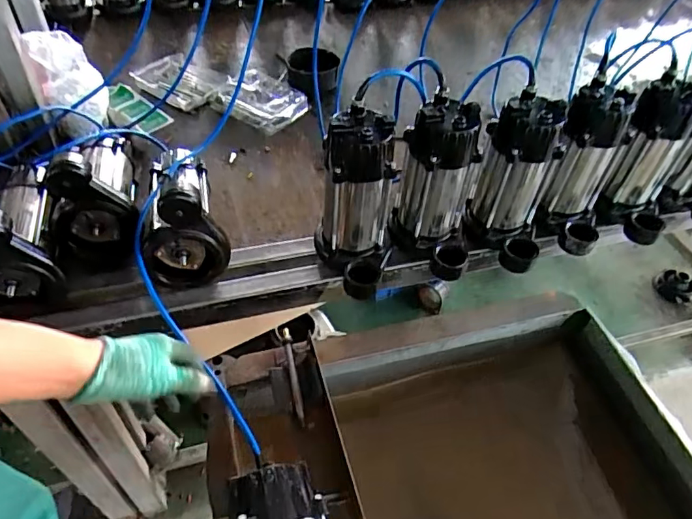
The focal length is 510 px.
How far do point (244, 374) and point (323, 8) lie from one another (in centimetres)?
124.2

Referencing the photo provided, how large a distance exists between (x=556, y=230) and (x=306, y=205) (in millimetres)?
443

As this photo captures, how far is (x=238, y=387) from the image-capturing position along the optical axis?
2.213 feet

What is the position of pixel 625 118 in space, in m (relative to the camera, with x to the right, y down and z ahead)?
(0.403, -0.203, 0.745)

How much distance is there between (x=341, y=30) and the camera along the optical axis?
1.477m

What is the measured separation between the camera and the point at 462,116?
0.706 m

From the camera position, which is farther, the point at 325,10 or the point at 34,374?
the point at 325,10

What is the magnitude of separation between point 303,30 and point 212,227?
87.4cm

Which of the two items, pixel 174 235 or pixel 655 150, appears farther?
pixel 655 150

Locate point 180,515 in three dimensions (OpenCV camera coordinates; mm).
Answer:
(-409, 632, 1257)

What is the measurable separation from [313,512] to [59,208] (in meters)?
0.535

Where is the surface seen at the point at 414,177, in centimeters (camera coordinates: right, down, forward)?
(10.6, -12.8, 79.7)

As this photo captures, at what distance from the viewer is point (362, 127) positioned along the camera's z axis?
2.185ft

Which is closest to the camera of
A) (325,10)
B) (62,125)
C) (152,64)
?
(62,125)

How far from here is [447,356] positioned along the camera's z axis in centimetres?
80.1

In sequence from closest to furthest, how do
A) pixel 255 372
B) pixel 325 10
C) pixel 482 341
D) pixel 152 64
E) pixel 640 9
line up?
pixel 255 372
pixel 482 341
pixel 152 64
pixel 325 10
pixel 640 9

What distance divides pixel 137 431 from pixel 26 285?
22.24 inches

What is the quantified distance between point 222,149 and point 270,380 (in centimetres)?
50.6

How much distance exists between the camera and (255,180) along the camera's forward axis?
3.131ft

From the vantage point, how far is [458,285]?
197.9cm

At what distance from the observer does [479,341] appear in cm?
77.7

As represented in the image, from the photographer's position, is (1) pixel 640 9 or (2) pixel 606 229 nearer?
(2) pixel 606 229

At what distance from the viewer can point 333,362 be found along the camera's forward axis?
0.703 metres
